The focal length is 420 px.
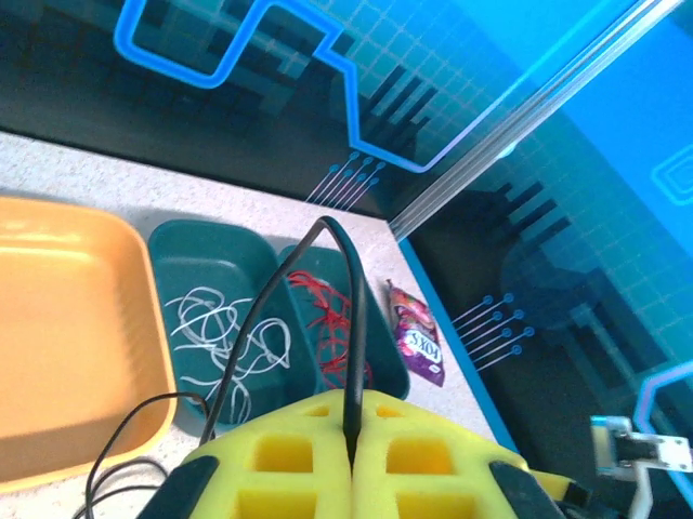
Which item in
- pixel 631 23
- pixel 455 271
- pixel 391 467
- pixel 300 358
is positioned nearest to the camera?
pixel 391 467

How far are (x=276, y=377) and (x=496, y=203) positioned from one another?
582 millimetres

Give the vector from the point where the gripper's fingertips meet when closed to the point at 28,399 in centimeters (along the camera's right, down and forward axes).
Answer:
(-26.5, 8.3, 25.3)

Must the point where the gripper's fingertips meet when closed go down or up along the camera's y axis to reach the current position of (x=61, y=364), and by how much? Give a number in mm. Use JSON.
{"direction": "down", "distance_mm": 62}

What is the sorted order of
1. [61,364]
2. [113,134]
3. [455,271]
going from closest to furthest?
[61,364], [113,134], [455,271]

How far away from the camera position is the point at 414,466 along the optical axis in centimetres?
7.2

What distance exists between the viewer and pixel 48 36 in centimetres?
42.2

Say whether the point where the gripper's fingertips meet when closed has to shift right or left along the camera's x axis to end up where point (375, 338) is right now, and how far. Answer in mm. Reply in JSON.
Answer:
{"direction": "right", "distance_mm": 41}

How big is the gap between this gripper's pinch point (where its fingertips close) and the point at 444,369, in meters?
0.718

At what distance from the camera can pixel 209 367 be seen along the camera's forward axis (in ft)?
1.535

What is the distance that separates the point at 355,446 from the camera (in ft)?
0.220

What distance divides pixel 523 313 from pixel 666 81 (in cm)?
44.6

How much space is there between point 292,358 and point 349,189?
0.422 m

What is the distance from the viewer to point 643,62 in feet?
2.280

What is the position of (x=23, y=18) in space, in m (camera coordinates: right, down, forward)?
(-0.312, -0.232, 0.403)

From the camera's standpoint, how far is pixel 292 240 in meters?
0.705

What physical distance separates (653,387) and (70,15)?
90.5cm

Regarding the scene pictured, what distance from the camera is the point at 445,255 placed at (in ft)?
3.050

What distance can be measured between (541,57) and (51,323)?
2.642ft

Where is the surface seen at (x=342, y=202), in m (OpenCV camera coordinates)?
(-0.008, -0.115, 0.862)

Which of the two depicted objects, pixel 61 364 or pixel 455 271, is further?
pixel 455 271

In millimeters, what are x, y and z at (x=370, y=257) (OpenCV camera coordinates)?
(48, -2, 831)

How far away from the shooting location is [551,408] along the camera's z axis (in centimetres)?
74.9

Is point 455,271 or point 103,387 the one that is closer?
point 103,387

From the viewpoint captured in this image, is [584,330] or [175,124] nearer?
[175,124]

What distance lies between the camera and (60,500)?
32.5cm

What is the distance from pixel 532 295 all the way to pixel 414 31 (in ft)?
1.666
